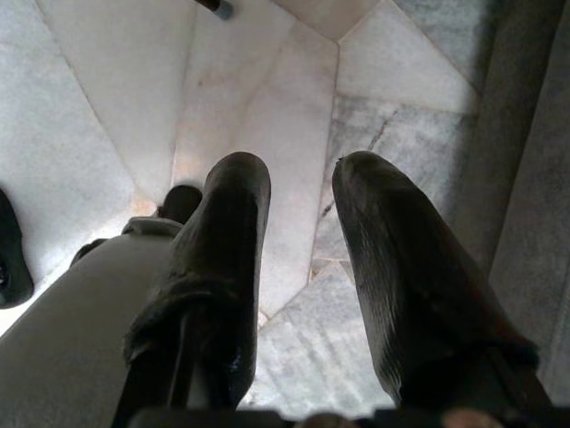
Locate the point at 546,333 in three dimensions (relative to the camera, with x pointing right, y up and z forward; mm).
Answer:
(264, -121, 374)

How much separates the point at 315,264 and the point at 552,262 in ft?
1.209

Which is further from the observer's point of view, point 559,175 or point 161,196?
point 161,196

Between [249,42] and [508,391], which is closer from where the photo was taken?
[508,391]

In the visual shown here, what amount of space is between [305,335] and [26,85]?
24.26 inches

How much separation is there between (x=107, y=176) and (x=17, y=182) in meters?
0.134

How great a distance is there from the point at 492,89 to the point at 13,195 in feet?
2.517

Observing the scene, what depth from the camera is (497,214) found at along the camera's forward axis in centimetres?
50.0

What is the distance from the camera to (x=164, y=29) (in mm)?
577

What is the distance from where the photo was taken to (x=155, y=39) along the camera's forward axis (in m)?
0.577

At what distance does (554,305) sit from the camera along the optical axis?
36.9 centimetres

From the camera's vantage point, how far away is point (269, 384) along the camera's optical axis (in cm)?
69.8

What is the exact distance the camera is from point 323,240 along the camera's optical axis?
665 millimetres

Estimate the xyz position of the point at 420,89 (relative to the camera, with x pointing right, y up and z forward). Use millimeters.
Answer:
(236, 219, 645)

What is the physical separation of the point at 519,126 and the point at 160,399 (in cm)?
55.6

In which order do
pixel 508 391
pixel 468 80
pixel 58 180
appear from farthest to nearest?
1. pixel 468 80
2. pixel 58 180
3. pixel 508 391

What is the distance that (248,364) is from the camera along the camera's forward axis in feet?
0.269

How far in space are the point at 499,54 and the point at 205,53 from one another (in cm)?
46.1

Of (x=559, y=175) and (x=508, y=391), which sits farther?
(x=559, y=175)

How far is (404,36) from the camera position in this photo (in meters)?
0.627

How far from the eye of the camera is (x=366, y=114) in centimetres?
64.1

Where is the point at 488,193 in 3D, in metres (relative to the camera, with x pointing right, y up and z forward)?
(0.291, 0.030, 0.530)

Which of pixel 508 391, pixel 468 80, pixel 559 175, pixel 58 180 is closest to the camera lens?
pixel 508 391
